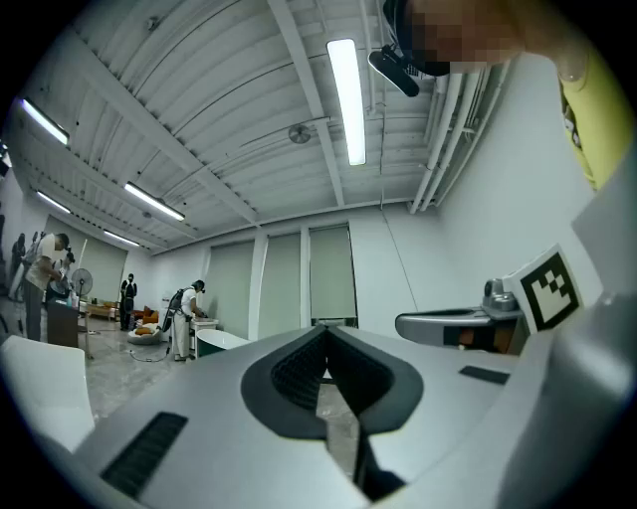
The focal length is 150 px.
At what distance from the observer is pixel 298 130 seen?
109.1 cm

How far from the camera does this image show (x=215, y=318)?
265.9cm

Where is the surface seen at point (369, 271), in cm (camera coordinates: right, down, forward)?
(73.0, 28.2, 215.9)

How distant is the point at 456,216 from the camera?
67.87 inches

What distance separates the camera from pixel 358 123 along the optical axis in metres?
1.05

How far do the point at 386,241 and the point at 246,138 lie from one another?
236.1 centimetres

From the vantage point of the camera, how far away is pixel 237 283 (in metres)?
2.81

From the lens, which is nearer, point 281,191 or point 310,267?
point 281,191

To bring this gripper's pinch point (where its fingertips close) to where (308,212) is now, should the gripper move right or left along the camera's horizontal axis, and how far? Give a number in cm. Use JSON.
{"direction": "left", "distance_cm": 22.2}

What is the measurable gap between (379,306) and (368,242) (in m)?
0.99

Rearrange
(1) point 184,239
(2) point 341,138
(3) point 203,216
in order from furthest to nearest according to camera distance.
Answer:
(1) point 184,239 → (3) point 203,216 → (2) point 341,138

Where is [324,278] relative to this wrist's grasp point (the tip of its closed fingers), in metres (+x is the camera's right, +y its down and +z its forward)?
(0.065, 0.378, 2.355)

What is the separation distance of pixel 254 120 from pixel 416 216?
263.5cm

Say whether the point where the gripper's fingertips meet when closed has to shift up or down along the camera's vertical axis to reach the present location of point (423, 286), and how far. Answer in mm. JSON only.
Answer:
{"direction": "down", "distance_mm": 435}

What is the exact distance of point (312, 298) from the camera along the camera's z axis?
2412mm

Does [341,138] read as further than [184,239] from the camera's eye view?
No

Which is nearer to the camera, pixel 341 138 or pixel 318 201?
pixel 341 138

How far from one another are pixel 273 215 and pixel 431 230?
2753mm

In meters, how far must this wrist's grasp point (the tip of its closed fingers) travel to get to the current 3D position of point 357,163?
1.74

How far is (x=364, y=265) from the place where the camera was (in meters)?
2.21

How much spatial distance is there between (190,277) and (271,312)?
255.6 cm

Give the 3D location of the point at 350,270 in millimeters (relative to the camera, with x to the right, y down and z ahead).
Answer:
(491, 293, 2399)

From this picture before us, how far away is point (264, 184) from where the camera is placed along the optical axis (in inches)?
83.01

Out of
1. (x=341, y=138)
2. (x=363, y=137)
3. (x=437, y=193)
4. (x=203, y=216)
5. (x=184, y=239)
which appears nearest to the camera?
(x=363, y=137)

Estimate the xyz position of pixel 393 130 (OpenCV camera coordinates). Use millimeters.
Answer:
(834, -1401, 1334)

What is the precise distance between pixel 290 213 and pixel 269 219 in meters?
0.43

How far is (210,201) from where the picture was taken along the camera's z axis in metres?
2.28
